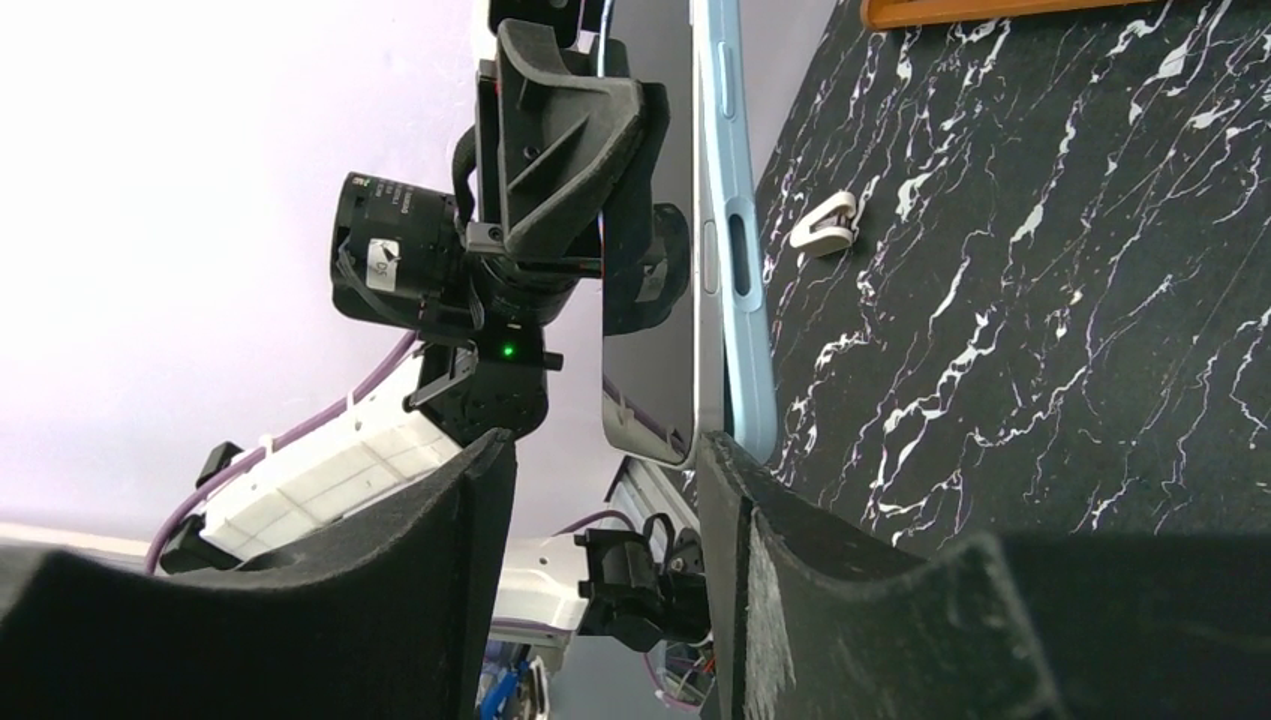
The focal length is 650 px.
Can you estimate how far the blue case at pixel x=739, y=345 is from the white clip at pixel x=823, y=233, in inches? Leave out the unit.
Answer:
18.8
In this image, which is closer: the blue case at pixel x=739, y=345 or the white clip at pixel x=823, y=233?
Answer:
blue case
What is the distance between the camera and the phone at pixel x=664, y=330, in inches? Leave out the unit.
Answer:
6.6
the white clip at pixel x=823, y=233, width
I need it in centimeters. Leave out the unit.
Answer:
6.1
